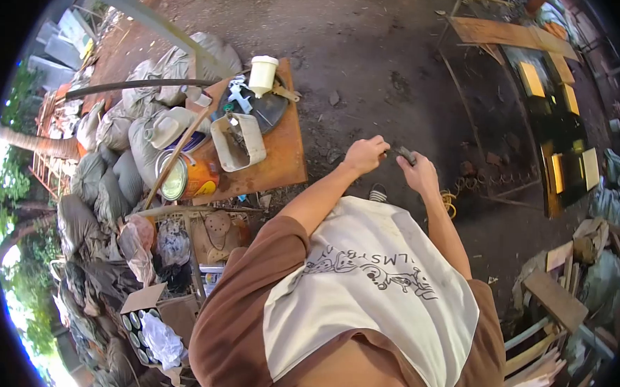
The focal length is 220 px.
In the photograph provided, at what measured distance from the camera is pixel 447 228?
0.385m

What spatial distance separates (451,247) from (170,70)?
2.411 m

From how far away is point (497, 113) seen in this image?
3.987ft

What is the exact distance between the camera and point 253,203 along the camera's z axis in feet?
5.246

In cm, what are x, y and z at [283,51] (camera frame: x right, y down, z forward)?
(-25.1, -125.4, 158.9)

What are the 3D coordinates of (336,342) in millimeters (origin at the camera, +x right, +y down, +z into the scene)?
(24, 143, 171)

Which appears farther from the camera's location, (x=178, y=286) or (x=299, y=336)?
(x=178, y=286)

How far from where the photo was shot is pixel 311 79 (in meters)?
1.553

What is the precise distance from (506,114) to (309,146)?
1.766 m

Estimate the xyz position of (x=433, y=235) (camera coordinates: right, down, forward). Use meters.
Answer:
(0.263, 0.088, 0.401)

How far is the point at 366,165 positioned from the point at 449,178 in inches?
45.59

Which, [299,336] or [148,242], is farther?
[148,242]

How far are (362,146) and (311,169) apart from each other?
3.422 ft

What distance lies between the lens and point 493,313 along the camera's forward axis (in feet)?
0.729

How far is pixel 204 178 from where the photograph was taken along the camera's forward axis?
28.22 inches

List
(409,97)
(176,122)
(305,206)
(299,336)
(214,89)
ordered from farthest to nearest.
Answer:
(409,97), (214,89), (176,122), (305,206), (299,336)

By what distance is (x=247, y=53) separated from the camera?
5.803 feet

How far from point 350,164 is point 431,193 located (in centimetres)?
20.6

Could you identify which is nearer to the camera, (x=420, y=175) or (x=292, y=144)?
(x=420, y=175)

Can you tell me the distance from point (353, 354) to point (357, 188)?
4.258 ft

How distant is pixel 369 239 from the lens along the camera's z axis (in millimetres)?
375

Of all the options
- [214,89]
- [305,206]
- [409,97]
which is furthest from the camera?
[409,97]

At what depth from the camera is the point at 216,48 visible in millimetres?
1527
